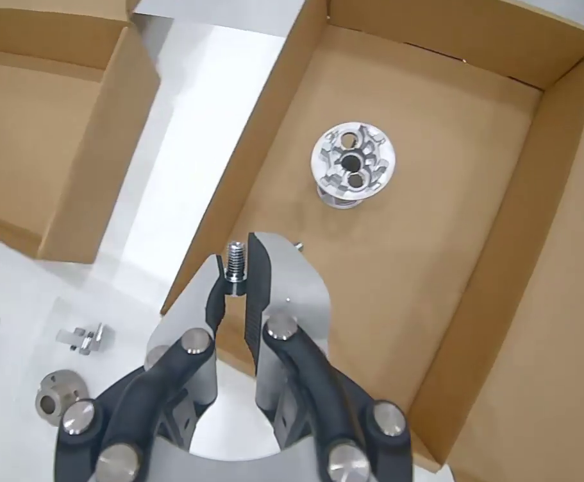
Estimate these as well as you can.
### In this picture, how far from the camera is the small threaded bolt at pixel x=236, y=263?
Around 12.0 cm.

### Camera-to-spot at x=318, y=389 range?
Around 7.3 cm.

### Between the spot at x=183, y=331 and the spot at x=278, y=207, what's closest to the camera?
The spot at x=183, y=331.

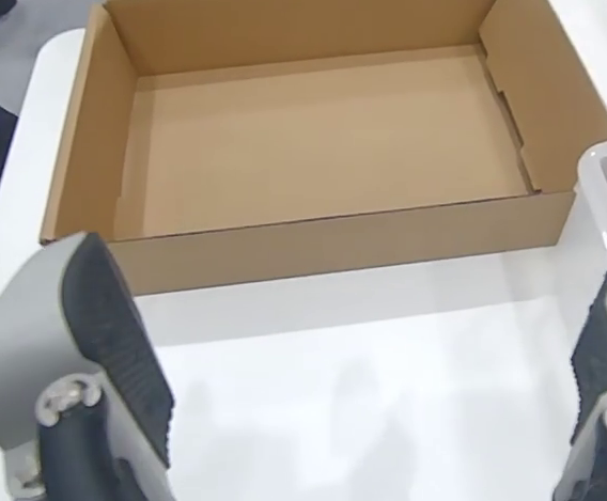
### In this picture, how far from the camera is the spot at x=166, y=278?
Around 30.0 cm.

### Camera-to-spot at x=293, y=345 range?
Around 29.7 cm.

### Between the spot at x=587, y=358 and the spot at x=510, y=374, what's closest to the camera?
The spot at x=587, y=358.

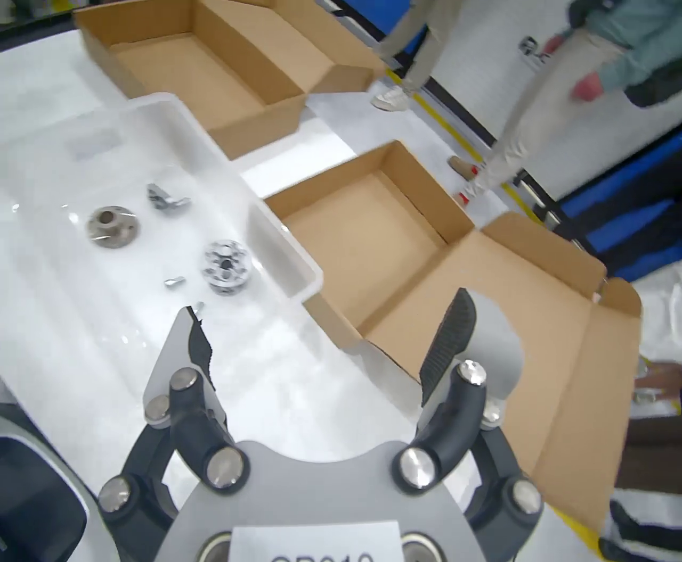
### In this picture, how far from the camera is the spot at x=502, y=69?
Around 141.5 cm.

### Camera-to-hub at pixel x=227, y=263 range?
Around 31.8 cm.

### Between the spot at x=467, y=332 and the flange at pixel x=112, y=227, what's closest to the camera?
The spot at x=467, y=332.

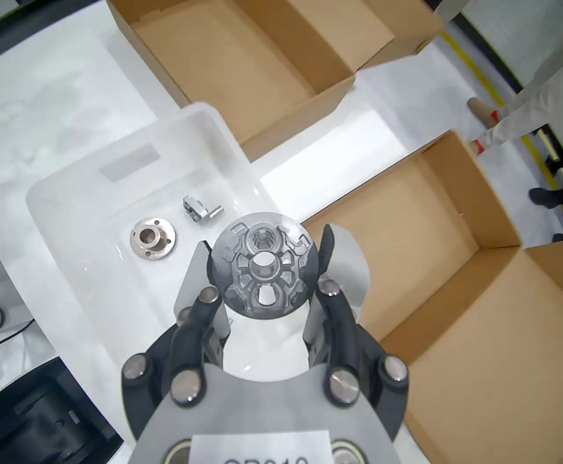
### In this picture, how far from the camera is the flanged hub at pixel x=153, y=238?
Around 26.7 cm.

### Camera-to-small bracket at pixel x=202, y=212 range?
Around 27.1 cm.

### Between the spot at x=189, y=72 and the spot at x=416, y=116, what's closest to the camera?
The spot at x=189, y=72.

